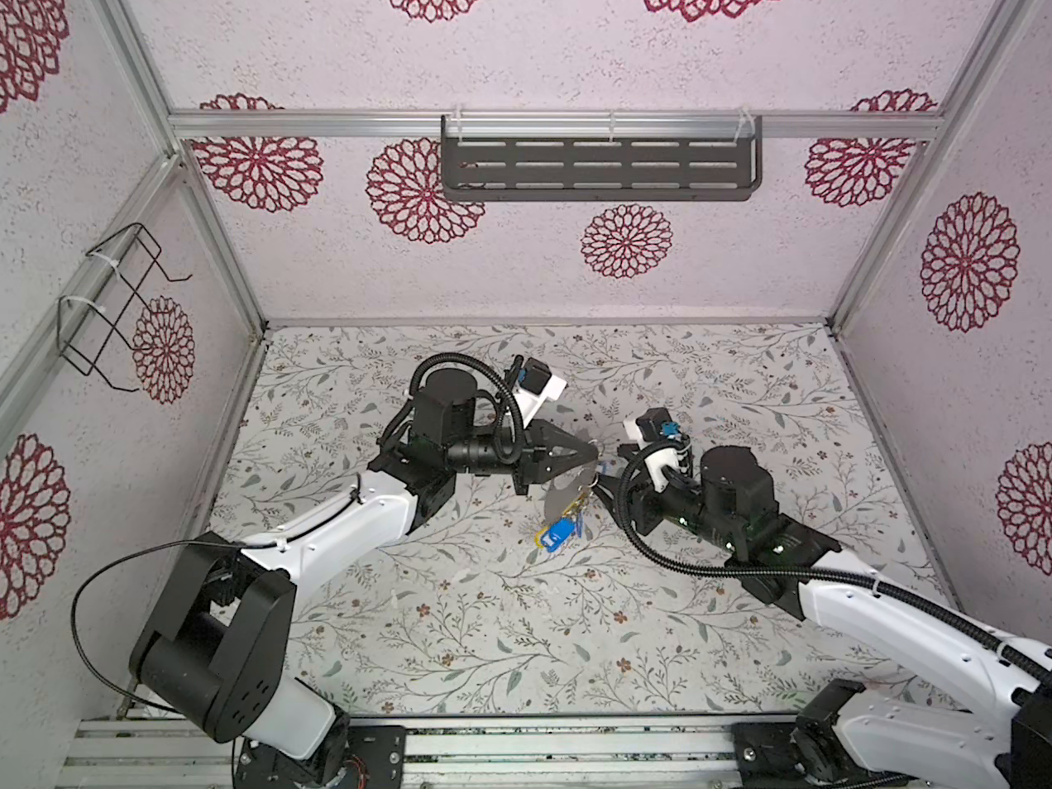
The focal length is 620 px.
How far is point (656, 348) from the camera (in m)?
1.206
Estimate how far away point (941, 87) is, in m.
0.921
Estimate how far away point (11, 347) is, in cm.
67.8
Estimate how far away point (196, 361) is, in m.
1.066
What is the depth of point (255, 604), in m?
0.439
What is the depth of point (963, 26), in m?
0.856
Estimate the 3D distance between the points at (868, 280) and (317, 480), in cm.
107.2
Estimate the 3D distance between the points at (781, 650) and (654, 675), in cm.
18.1
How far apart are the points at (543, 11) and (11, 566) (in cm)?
94.1
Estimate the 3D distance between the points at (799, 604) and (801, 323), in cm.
80.3
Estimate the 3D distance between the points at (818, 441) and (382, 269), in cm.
85.0
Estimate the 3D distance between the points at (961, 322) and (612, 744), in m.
0.811
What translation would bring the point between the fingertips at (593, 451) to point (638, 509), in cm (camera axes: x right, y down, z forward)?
4.5, 5.9, -4.9
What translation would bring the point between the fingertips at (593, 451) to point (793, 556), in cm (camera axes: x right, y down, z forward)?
17.7, 8.4, -15.2
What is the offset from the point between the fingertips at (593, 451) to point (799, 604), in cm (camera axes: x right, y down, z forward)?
17.7, 12.6, -16.5
